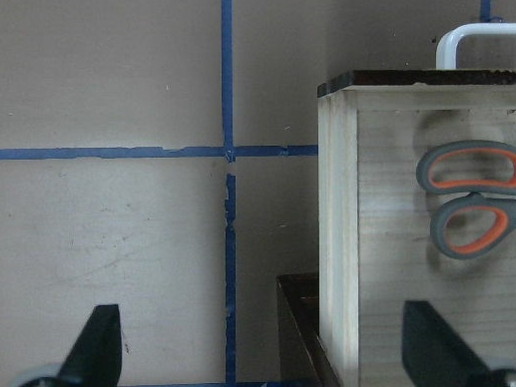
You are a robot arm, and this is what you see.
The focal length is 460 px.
* **fingertips → the scissors seen at (513, 212) (centimeters):** 26.1
